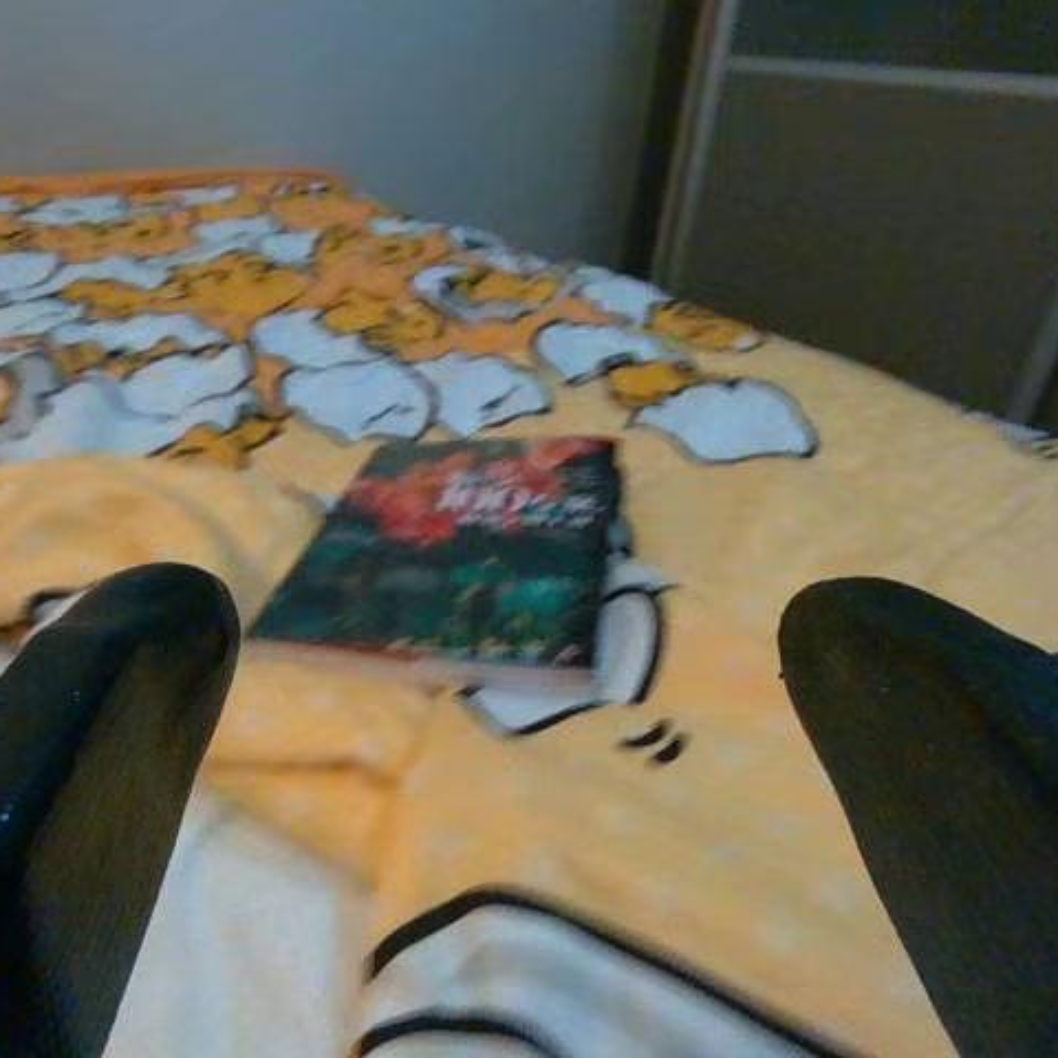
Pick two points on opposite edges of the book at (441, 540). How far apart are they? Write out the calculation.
Real size ~ 14.0 cm
Endpoints: (317, 530), (612, 556)
Size in pixels = sqrt((612 - 317)**2 + (556 - 530)**2) = 296 px
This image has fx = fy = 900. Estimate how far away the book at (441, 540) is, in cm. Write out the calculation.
Distance from the camera = focal length * real size / size in pixels = 900 * 14.0 / 296 = 42.6 cm
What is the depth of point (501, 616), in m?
0.362
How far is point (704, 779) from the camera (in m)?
0.285
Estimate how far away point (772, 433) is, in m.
0.581
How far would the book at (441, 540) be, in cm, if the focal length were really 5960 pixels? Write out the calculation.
Distance from the camera = focal length * real size / size in pixels = 5960 * 14.0 / 296 = 281.9 cm
